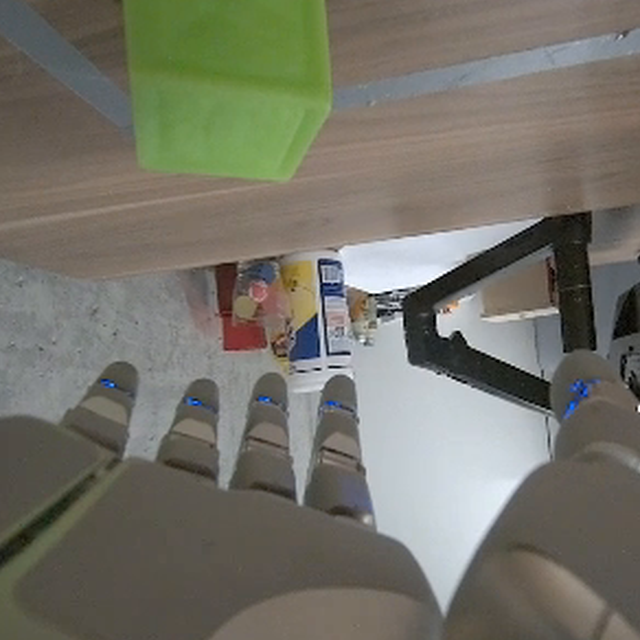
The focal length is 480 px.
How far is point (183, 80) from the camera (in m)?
0.131
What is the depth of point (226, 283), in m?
0.788
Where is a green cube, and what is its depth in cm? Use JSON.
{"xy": [224, 23], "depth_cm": 13.4}
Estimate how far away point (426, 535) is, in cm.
219.3
